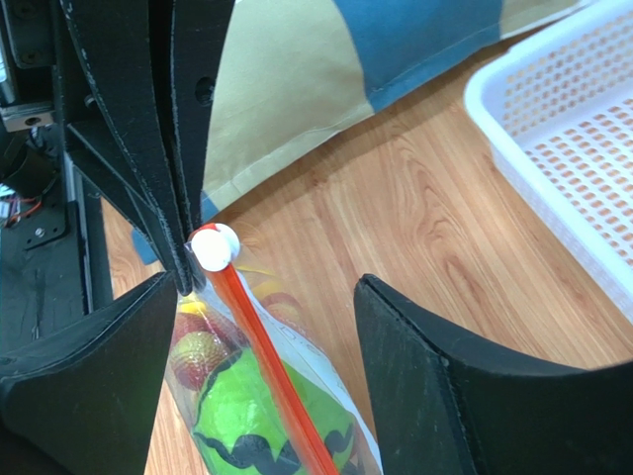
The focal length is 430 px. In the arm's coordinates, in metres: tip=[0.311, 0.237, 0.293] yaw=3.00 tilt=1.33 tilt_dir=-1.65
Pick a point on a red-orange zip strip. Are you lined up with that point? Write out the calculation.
Red-orange zip strip: at (263, 361)
Going straight down, the gripper lands at: (333, 379)
Offset right in the picture ≈ -0.007 m
Offset up in the picture ≈ -0.020 m, ignoring height (the point only appears above the landing spot because of the viewpoint)
Picture right, in the arm's axes = (cos(yaw), sin(yaw)) = (cos(3.00), sin(3.00)) = (-0.990, 0.141)
Picture up, in the arm's axes = (-sin(yaw), cos(yaw)) = (-0.141, -0.990)
Move = offset right × picture right + offset up × picture up = -0.007 × (-0.990, 0.141) + (-0.020) × (-0.141, -0.990) = (0.010, 0.019) m
Target = tip + move = (0.311, 0.237) + (0.010, 0.019) = (0.321, 0.256) m
Length of the move = √(0.010² + 0.019²) = 0.021 m
Lined up (within 0.02 m)? 0.021 ≥ 0.02, so no
